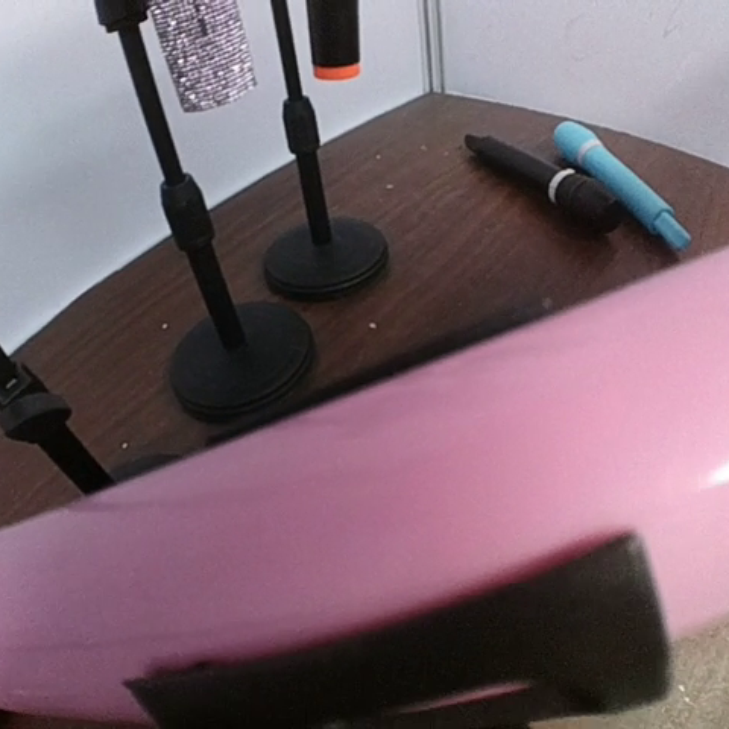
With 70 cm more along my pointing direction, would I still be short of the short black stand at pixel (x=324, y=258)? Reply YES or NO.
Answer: NO
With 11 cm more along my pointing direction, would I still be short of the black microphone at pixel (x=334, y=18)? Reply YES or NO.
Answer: YES
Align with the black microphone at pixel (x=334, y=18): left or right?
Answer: Left
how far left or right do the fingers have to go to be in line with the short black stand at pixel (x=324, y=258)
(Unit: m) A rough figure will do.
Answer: Left: 0.05 m
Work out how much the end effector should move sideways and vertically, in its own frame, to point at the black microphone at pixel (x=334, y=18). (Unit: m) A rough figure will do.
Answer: Left: 0.03 m, up: 0.18 m
